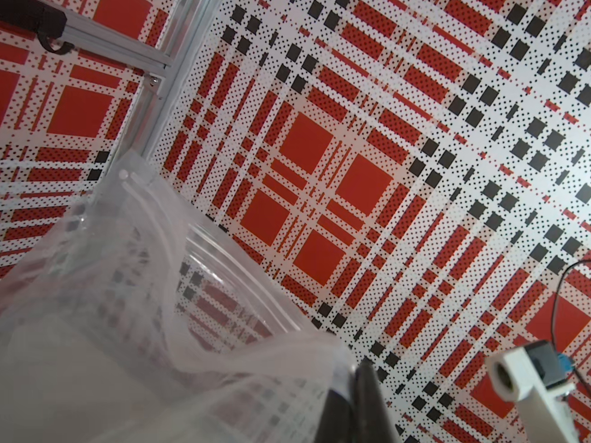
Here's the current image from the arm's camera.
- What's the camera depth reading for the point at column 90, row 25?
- The camera is 0.397 metres from the point at column 90, row 25.
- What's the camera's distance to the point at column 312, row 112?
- The depth is 0.487 metres.
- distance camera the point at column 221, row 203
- The depth is 0.573 metres.
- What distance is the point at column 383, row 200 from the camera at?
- Estimated at 0.474 metres.
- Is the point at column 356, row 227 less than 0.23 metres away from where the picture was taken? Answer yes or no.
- No.
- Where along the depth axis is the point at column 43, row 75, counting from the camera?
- Approximately 0.429 metres.
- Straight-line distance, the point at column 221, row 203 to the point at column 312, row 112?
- I get 0.222 metres.
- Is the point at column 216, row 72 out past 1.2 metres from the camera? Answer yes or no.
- No.
